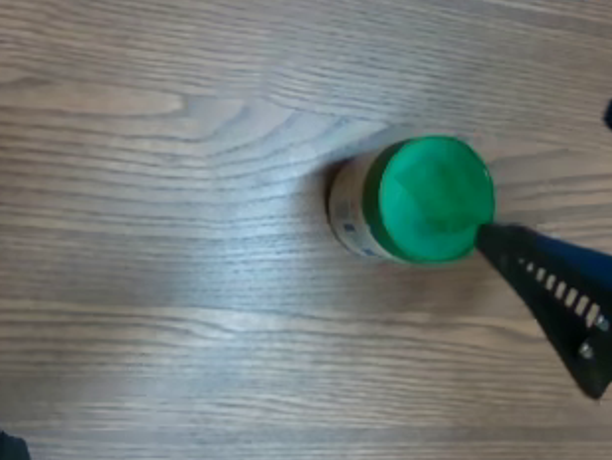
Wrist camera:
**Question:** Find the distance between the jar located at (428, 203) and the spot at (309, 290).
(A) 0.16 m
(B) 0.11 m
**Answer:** B

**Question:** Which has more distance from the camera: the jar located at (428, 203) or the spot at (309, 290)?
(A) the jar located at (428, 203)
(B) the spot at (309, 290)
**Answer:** B

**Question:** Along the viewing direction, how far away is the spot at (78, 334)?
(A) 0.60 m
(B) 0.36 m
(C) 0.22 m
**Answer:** B

